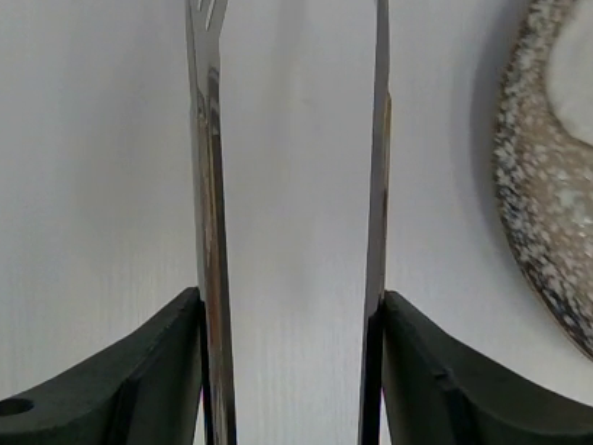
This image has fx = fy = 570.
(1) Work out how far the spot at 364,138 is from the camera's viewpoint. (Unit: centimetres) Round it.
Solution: 29
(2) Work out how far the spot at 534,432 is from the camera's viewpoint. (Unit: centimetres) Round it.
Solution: 6
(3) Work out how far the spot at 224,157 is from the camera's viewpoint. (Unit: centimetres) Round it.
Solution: 28
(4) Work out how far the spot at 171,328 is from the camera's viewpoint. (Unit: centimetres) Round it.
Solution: 11
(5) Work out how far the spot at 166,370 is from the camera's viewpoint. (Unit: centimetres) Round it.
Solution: 10
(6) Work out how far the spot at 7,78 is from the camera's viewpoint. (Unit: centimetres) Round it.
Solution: 28
